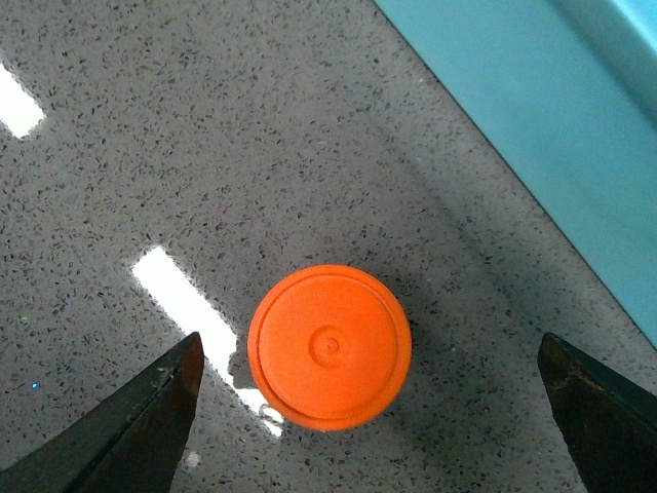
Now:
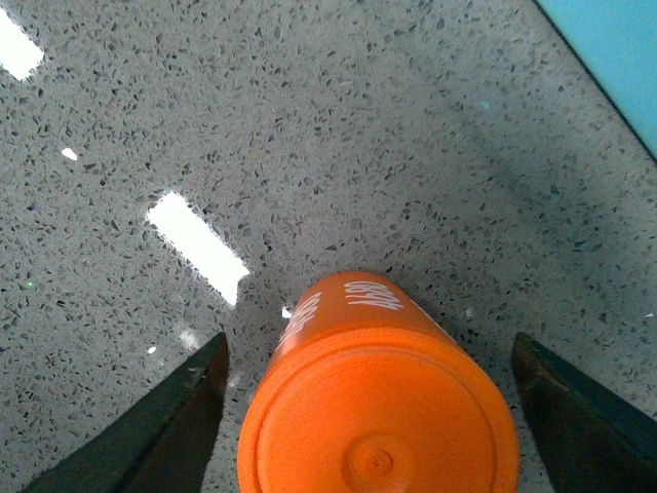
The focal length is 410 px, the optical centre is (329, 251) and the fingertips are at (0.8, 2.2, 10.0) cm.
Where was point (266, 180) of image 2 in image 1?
[263, 206]
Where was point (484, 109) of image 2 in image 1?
[418, 162]
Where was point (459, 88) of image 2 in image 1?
[400, 148]
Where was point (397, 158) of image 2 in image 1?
[357, 194]
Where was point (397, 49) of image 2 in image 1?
[358, 121]
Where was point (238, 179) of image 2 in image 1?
[243, 205]
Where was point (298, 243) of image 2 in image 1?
[284, 253]
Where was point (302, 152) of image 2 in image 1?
[290, 188]
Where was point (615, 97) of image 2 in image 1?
[505, 157]
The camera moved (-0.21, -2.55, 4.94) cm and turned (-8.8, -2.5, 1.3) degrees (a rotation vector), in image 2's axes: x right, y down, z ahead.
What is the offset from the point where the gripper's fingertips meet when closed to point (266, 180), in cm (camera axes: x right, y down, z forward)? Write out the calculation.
In image 1: (263, 206)
Lens distortion: small
Corrected for the turn = (263, 206) rotated by (8.8, 2.5, -1.3) degrees = (278, 143)
Shift in y = 143 - 180 = -37 px
Pixels from centre = 143 - 251 = -108 px
Depth = (focal length · move down - pixels from centre · move ahead) / shift = (410 · (-2.55) - (-108) · 4.94) / (-37) = (-1045.5 - (-533.52)) / (-37) = -511.98 / (-37) = 13.8 cm
Right of the camera = (x - centre x) · depth / focal length = (266 - 329) · 13.8 / 410 = -2.1 cm
Down from the camera = (y - centre y) · depth / focal length = (180 - 251) · 13.8 / 410 = -2.4 cm
Offset = (right, down, depth) - fingertips = (-2.1, -2.4, 13.8) - (0.8, 2.2, 10.0) = (-2.9, -4.6, 3.8) cm
If I closed now, would that point be between the fingertips? no
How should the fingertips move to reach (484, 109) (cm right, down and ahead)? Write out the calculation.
In image 1: (418, 162)
Lens distortion: small
Corrected for the turn = (418, 162) rotated by (8.8, 2.5, -1.3) degrees = (439, 89)
Shift in x = 439 - 484 = -45 px
Pixels from centre = 439 - 329 = 110 px
Depth = (focal length · move right - pixels from centre · move ahead) / shift = (410 · (-0.21) - 110 · 4.94) / (-45) = (-86.1 - 543.4) / (-45) = -629.5 / (-45) = 14.0 cm
Right of the camera = (x - centre x) · depth / focal length = (484 - 329) · 14.0 / 410 = 5.3 cm
Down from the camera = (y - centre y) · depth / focal length = (109 - 251) · 14.0 / 410 = -4.8 cm
Offset = (right, down, depth) - fingertips = (5.3, -4.8, 14.0) - (0.8, 2.2, 10.0) = (4.5, -7.0, 4.0) cm
If I closed now, would that point be between the fingertips? no
